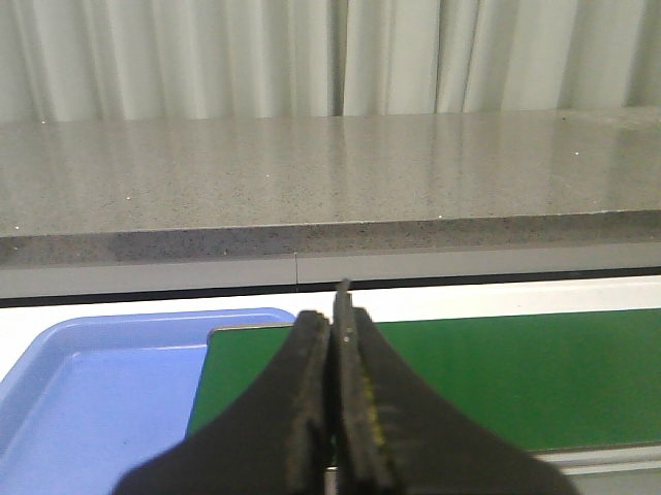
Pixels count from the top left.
Input: Can you tell me which is farther away, the blue tray near (x=94, y=401) or the belt near (x=495, y=372)?
Output: the blue tray
Input: The spot at (x=157, y=255) or the spot at (x=360, y=458): which one is nearer the camera?
Output: the spot at (x=360, y=458)
Input: Which is nearer to the camera, would you say: the spot at (x=598, y=54) or the spot at (x=152, y=300)?
Output: the spot at (x=152, y=300)
Input: which is deeper the spot at (x=131, y=327) or the spot at (x=356, y=471)
Output: the spot at (x=131, y=327)
Input: From the camera, how far is the spot at (x=161, y=314)? No need to be exact.
Output: 52 centimeters
